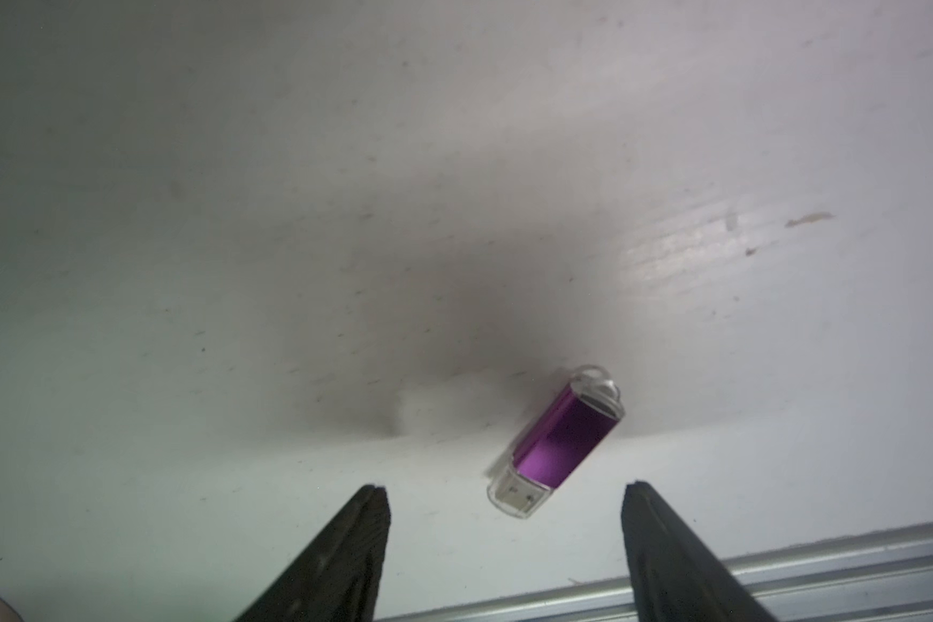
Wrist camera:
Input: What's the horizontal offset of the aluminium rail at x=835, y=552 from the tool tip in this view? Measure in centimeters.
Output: Right 11.9 centimeters.
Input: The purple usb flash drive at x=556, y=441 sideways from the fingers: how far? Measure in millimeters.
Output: Right 13 millimeters.
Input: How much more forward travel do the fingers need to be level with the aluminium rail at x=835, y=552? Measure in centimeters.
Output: Roughly 1.5 centimeters.
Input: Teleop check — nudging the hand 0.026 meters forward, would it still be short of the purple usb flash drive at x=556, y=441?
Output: No.
